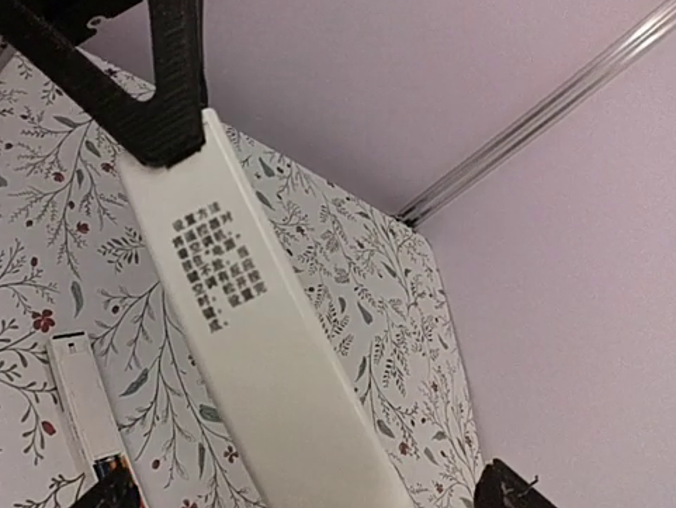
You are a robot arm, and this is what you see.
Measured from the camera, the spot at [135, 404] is 0.328 m away.
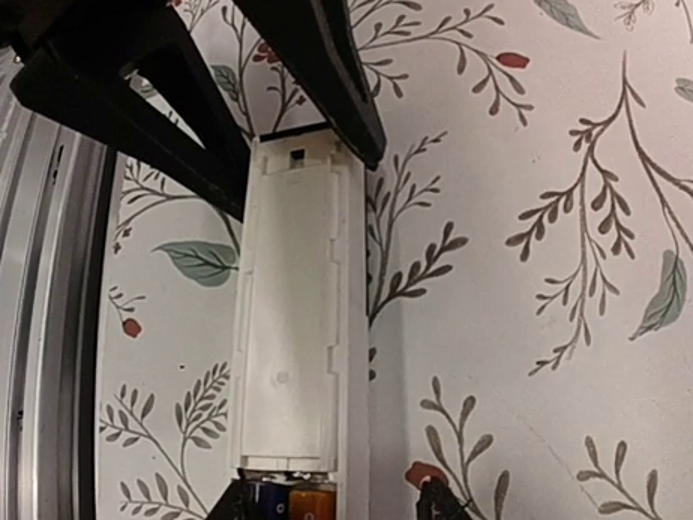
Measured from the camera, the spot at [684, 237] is 0.118 m away.
